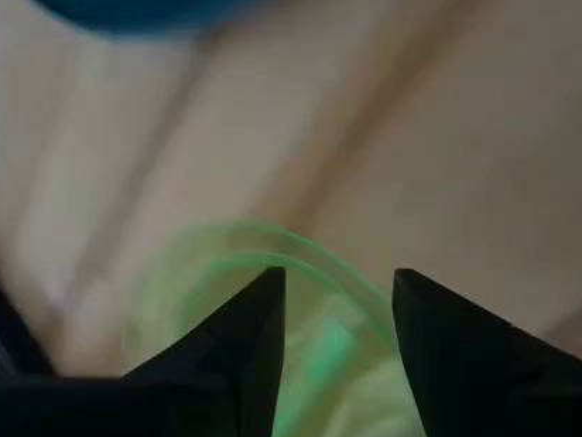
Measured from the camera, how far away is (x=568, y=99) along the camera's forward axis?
0.365ft

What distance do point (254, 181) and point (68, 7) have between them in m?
0.097

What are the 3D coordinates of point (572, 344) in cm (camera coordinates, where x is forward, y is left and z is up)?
(12.4, -7.8, -3.5)

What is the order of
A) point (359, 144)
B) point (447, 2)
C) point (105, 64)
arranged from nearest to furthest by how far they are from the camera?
point (447, 2) < point (359, 144) < point (105, 64)

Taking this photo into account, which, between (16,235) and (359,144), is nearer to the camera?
(359,144)

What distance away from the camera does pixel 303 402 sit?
18.2 centimetres

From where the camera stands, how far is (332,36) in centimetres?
14.0

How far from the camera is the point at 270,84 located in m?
0.156

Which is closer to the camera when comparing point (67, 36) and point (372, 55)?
point (372, 55)

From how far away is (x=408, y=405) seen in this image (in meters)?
0.156

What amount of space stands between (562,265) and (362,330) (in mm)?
67

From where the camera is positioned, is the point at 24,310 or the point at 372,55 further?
the point at 24,310

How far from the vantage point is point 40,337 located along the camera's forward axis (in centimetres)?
28.8

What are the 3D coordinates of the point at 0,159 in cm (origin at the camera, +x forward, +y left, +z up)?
(26.1, 16.4, 3.4)

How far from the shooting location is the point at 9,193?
0.265 m

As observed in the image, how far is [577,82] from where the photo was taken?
0.359 feet

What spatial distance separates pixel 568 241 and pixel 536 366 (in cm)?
7.3

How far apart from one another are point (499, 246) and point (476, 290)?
1.5cm

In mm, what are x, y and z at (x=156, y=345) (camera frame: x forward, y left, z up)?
(223, 65, -61)

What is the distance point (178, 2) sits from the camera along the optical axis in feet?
0.499

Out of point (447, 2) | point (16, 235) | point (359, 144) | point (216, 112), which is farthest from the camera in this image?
point (16, 235)

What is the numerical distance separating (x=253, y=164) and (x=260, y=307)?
0.309ft

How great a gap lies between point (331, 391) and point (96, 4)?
0.166 meters
